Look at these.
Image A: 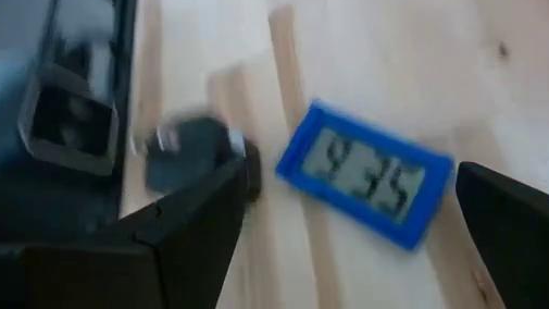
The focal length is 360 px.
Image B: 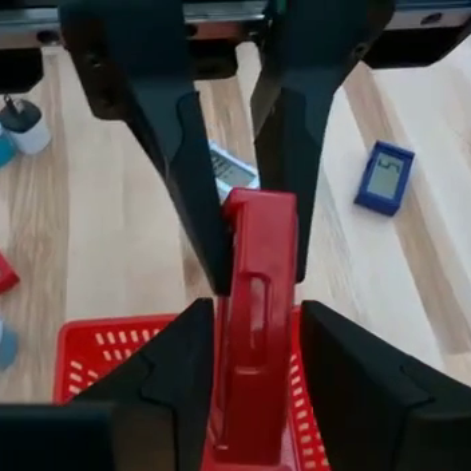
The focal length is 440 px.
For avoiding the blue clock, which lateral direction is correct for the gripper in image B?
left
